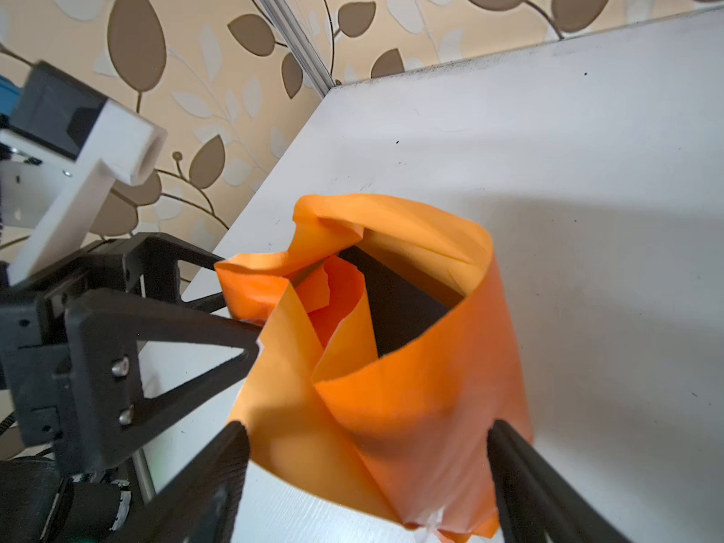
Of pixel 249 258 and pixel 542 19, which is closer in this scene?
pixel 249 258

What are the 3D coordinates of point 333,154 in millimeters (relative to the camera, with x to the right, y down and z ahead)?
(-50, -200, 547)

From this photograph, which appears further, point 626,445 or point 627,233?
point 627,233

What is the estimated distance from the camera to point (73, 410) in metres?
0.13

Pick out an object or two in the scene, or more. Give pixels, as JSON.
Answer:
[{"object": "gift box", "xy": [397, 306]}]

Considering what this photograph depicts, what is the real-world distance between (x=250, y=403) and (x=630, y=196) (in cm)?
31.6

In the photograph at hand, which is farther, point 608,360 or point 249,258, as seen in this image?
point 608,360

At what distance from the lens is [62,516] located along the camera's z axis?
33.6cm

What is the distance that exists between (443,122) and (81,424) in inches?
18.01

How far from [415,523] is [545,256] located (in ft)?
0.74

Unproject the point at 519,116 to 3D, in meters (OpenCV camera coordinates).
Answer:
(0.189, -0.174, 0.357)

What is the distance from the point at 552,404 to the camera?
0.21 metres

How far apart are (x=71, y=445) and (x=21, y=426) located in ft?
0.07

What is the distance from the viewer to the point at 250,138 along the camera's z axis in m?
0.68

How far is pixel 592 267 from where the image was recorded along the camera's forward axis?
23.9 cm

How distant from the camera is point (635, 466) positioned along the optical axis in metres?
0.18

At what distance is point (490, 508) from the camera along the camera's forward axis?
5.43 inches

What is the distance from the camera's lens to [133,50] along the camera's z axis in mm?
510
